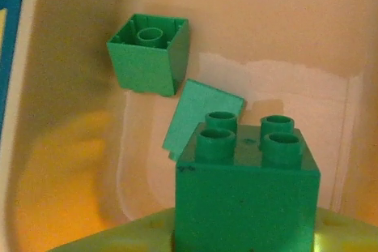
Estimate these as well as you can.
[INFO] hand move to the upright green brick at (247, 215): Right by 0.1 centimeters, up by 1.7 centimeters and back by 1.4 centimeters
